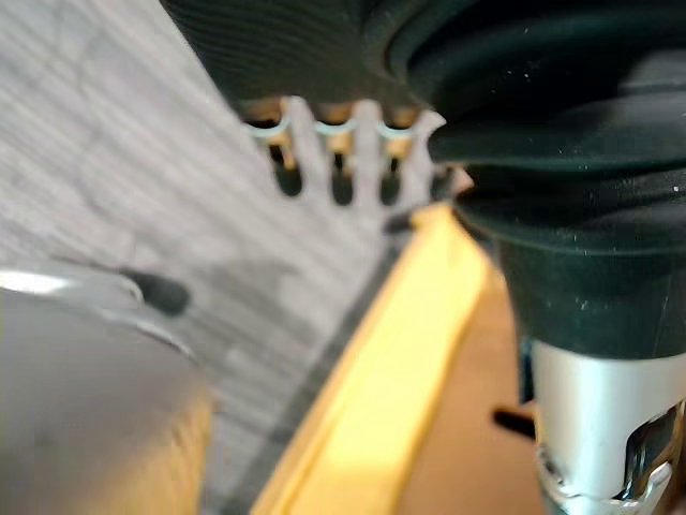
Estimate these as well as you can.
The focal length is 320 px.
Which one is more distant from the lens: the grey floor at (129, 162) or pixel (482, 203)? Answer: grey floor at (129, 162)
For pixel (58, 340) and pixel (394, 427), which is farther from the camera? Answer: pixel (394, 427)
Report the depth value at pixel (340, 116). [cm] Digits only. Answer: 10.3
